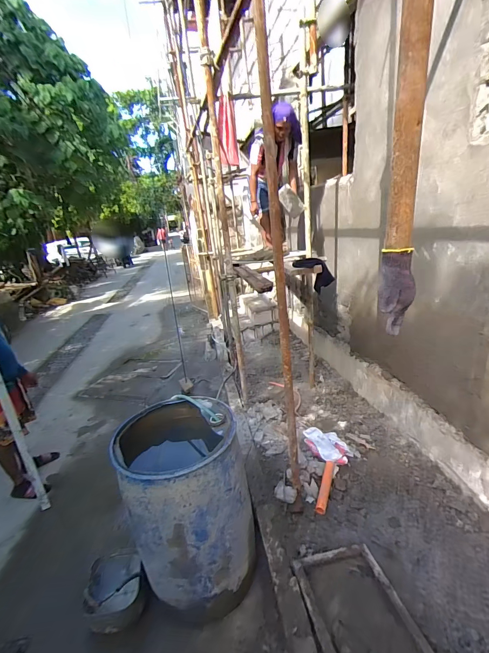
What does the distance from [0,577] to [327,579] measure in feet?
5.238

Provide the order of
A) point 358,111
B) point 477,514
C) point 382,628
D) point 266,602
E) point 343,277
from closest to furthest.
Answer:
point 382,628 < point 266,602 < point 477,514 < point 358,111 < point 343,277

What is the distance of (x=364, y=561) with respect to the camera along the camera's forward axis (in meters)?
1.454

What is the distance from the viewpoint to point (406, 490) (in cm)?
177.1

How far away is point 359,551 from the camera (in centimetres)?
150.1

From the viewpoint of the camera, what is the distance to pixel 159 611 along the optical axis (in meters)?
1.336

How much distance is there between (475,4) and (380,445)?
221.6 cm

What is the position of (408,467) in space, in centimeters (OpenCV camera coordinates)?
(98.0, 84.2, 189.5)

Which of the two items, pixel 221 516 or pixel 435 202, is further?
pixel 435 202

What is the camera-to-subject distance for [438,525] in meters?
1.568

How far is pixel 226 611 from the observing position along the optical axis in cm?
139.4

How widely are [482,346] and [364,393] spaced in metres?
1.107

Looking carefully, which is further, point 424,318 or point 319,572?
point 424,318

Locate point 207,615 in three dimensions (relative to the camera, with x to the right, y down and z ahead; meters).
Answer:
(-0.155, 1.214, 1.335)

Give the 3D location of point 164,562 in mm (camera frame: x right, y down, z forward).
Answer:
(-313, 921, 1240)

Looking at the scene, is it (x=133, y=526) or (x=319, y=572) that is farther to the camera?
(x=319, y=572)

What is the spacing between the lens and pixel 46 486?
2008 mm

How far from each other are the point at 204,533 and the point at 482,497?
140.3cm

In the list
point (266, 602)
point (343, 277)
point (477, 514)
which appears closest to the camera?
point (266, 602)

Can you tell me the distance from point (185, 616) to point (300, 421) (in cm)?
138.4

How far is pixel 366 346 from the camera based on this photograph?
2.467 meters

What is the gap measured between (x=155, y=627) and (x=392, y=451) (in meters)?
1.559

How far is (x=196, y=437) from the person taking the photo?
170.5 cm
